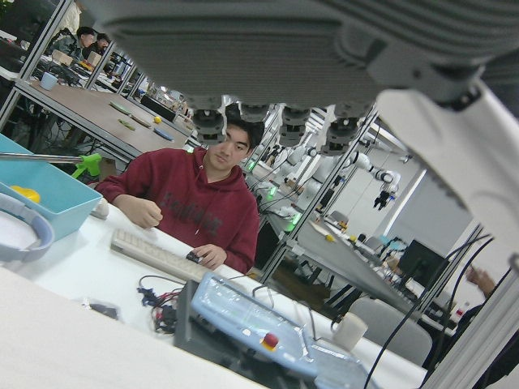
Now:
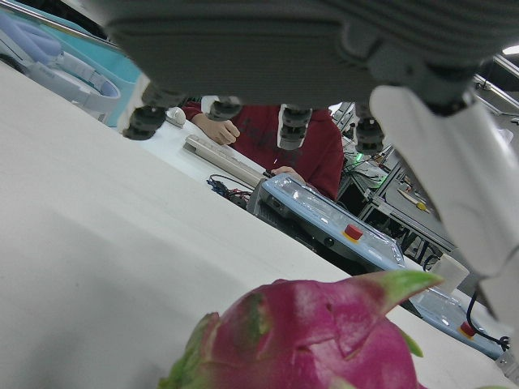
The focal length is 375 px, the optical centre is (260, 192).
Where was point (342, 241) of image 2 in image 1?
[262, 352]
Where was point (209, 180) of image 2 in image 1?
[139, 287]
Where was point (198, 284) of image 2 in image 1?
out of view
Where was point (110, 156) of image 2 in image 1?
[62, 338]
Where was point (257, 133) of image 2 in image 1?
[178, 206]
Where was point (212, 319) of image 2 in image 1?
out of view
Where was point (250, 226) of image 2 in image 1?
[187, 371]
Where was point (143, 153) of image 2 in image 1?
[87, 315]
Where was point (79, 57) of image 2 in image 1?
[8, 193]
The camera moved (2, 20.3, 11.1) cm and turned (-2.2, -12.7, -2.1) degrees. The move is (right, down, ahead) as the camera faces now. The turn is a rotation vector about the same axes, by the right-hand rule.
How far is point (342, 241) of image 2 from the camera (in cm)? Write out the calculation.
In image 1: (262, 352)
Lens distortion: small
Without the rotation = (262, 352) rotated by (2.2, 12.7, 2.1) degrees = (340, 340)
Parallax in y = 340 - 241 = 99 px
Pixels from centre = 340 - 192 = 148 px
Depth = (focal length * move down - pixels from centre * move ahead) / parallax = (375 * 20.3 - 148 * 11.1) / 99 = (7612.5 - 1642.8) / 99 = 5969.7 / 99 = 60.3 cm
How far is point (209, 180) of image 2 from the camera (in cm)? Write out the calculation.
In image 1: (139, 287)
Lens distortion: small
Without the rotation = (139, 287) rotated by (2.2, 12.7, 2.1) degrees = (224, 265)
Parallax in y = 265 - 180 = 85 px
Pixels from centre = 265 - 192 = 73 px
Depth = (focal length * move down - pixels from centre * move ahead) / parallax = (375 * 20.3 - 73 * 11.1) / 85 = (7612.5 - 810.3) / 85 = 6802.2 / 85 = 80.0 cm
